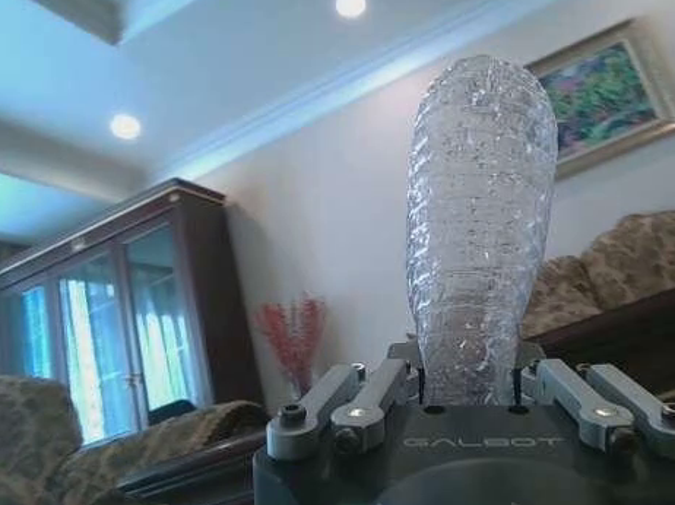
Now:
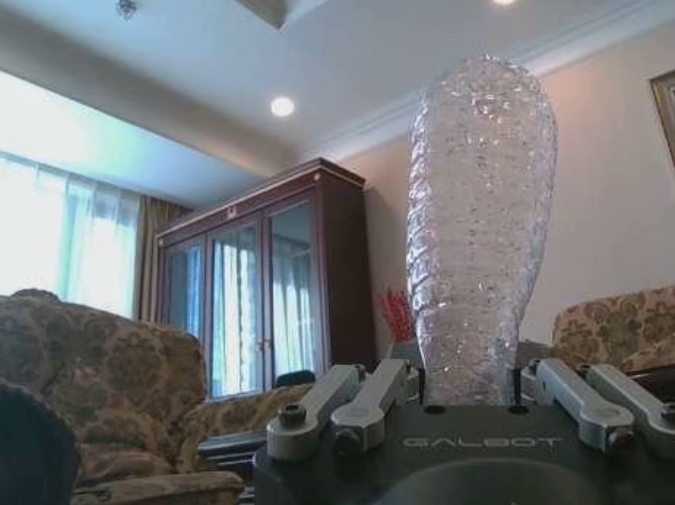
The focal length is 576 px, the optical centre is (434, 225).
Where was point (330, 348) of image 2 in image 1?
[210, 373]
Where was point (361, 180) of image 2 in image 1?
[221, 196]
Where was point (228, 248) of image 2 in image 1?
[74, 283]
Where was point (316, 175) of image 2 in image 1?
[173, 196]
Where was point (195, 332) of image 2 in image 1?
[50, 378]
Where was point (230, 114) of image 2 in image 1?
[64, 139]
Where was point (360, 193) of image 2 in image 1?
[221, 210]
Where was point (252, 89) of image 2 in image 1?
[88, 111]
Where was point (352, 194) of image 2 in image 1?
[213, 212]
